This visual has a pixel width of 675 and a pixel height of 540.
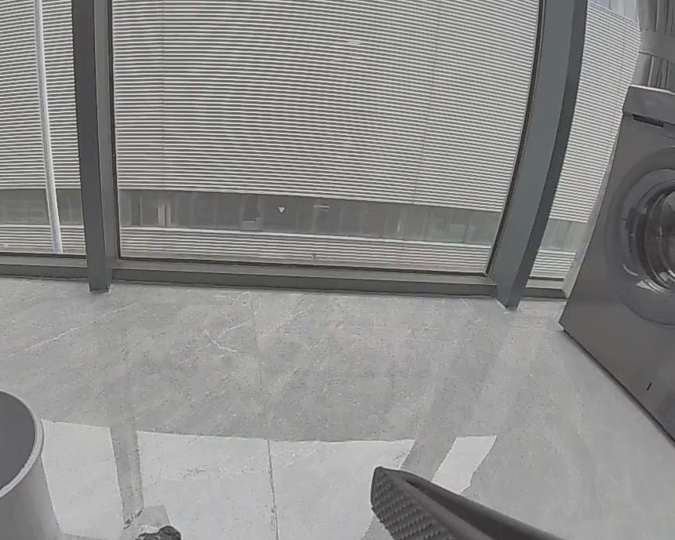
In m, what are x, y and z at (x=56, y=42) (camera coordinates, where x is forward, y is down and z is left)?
(0.879, -0.677, 0.743)

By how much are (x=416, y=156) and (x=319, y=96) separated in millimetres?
367

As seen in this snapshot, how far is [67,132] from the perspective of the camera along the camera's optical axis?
992 mm

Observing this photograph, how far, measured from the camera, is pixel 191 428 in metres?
0.74

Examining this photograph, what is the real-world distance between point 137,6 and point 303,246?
888mm

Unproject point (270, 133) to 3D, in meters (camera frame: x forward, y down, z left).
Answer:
(1.173, -0.403, 0.180)

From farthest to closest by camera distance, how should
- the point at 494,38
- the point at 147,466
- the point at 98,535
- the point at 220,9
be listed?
the point at 494,38
the point at 220,9
the point at 147,466
the point at 98,535

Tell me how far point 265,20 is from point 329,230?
66.7cm

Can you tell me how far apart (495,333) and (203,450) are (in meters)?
1.00

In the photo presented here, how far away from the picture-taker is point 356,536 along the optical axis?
640mm

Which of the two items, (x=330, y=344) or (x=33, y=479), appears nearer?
(x=33, y=479)

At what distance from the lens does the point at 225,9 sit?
98.7 cm

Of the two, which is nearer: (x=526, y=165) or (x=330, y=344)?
(x=330, y=344)

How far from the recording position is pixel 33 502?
0.36 metres

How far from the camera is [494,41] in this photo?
4.112 feet

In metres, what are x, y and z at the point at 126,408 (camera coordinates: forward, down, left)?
(0.737, 0.295, 0.417)

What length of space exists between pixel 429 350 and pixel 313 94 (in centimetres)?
79.3

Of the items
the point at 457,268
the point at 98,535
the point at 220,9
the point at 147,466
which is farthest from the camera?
the point at 457,268

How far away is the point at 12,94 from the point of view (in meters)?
0.89

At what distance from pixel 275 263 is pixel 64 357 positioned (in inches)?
29.25

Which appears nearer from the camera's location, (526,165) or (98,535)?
(98,535)

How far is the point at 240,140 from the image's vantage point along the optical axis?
115.6 cm

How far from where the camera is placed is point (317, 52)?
3.659ft
